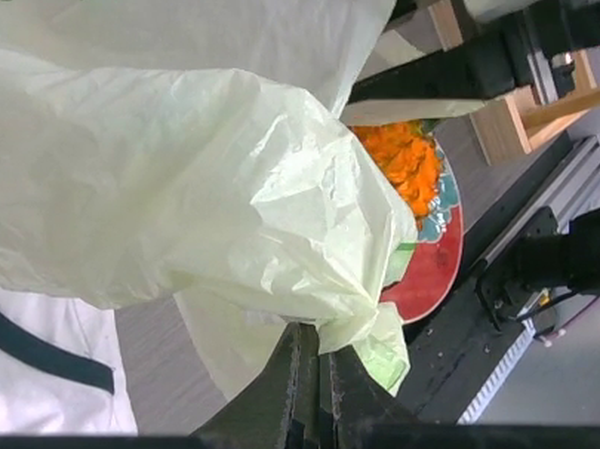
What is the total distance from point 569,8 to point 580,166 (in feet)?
2.388

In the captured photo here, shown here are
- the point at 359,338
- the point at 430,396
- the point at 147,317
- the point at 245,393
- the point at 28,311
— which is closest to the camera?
the point at 245,393

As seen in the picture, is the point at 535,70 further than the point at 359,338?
Yes

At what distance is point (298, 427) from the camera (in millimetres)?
83

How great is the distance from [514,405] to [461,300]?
15.1 cm

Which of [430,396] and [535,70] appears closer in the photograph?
[535,70]

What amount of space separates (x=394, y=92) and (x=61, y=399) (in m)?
0.263

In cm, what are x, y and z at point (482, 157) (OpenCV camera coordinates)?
(22.0, -8.0, 69.7)

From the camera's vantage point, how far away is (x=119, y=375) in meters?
0.383

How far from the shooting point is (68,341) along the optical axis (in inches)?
14.25

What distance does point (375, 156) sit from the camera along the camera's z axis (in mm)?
437

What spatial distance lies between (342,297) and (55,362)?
0.273m

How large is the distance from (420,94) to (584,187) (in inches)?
27.94

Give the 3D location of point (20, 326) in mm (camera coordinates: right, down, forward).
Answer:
(-164, 60, 343)

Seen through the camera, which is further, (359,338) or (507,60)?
(507,60)

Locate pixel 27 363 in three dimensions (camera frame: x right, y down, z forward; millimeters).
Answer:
(-158, 81, 338)

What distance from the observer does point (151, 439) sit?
3.4cm

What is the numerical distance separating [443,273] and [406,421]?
0.513 meters

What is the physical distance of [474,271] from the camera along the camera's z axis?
25.86 inches

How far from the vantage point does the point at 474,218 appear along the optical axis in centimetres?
67.1

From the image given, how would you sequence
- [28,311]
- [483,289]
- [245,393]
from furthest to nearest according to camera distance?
[483,289], [28,311], [245,393]

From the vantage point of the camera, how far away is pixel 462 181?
26.28 inches

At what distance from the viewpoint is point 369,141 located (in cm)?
44.4
